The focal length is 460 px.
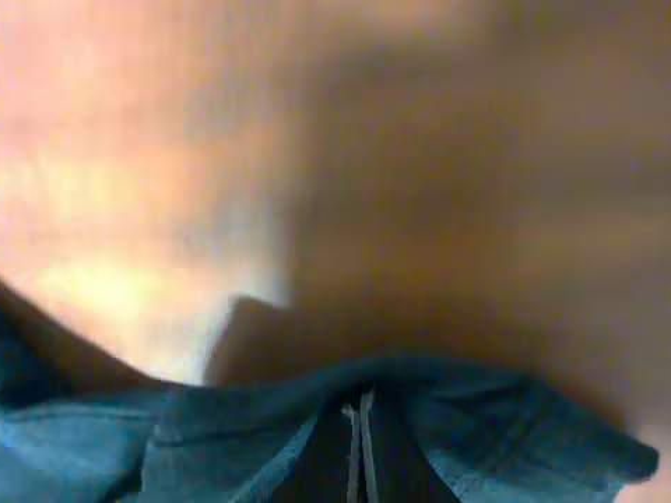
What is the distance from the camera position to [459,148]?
83mm

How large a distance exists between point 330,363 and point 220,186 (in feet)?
0.14

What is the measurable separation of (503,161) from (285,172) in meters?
0.04

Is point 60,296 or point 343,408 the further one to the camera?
point 60,296

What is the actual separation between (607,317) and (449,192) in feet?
0.13

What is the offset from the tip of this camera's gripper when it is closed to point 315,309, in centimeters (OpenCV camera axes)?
(-0.9, -2.2, 0.1)

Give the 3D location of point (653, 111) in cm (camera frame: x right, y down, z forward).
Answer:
(5.5, -2.4, 7.4)

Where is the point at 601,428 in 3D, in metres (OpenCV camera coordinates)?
(0.053, 0.035, 0.087)

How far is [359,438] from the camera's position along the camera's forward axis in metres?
0.07

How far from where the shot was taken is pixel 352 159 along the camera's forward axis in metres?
0.09

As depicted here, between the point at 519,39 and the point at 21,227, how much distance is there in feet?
0.37

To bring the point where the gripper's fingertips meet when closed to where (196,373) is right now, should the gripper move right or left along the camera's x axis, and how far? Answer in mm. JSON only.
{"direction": "left", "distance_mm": 36}

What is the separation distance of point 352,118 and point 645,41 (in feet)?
0.17

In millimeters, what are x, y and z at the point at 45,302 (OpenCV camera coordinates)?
(-68, 12, 109)

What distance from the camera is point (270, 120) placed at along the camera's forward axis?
0.09 meters

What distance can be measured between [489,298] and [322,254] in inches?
1.35

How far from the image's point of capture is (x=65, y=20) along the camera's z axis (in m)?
0.09

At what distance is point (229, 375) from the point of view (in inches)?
4.04

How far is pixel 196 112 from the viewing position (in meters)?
0.09

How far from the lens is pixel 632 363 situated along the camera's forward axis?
8.4 centimetres

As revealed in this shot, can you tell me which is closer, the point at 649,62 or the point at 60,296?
the point at 649,62

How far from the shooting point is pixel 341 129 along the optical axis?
0.09 meters

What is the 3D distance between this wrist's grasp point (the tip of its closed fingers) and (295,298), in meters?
0.03
